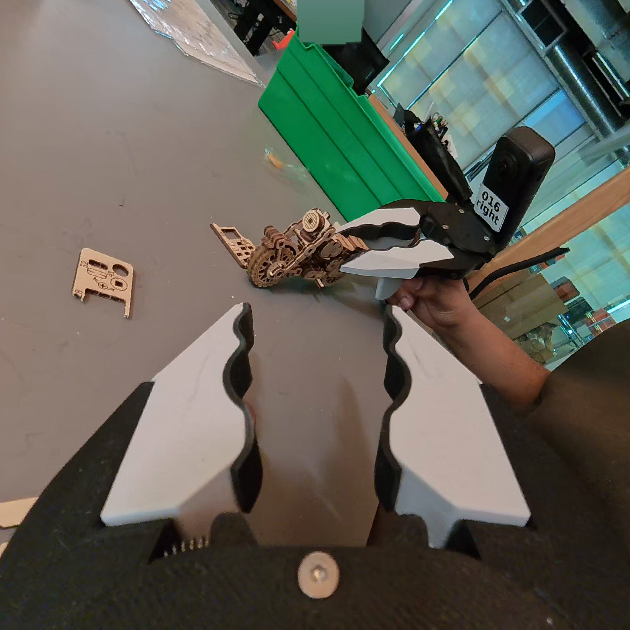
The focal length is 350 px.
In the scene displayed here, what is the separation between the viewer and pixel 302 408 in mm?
206

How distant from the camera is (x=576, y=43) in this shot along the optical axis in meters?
4.470

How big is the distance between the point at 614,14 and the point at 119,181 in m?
5.452

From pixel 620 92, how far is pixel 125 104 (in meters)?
5.759

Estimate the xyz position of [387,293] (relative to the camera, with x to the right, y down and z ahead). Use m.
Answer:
(0.067, -0.019, 0.322)

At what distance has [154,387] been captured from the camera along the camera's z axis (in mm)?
89

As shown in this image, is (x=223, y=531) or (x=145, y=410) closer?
(x=223, y=531)

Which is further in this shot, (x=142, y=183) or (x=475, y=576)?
(x=142, y=183)

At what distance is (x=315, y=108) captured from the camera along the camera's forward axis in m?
0.467

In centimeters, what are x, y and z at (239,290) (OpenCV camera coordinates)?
(-4.9, -1.5, 23.1)

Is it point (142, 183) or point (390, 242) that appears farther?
point (390, 242)

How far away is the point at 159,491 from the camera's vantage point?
6.4cm

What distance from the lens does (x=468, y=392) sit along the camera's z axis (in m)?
0.087

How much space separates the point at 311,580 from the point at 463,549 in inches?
1.19

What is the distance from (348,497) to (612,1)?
5.506 meters

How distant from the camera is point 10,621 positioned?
47mm

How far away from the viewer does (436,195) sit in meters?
0.617

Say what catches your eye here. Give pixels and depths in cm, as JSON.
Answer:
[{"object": "green bin", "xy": [327, 124], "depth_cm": 46.7}, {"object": "grey table", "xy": [43, 124], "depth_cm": 19.6}, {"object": "small wooden motorcycle model", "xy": [295, 251], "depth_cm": 23.7}]
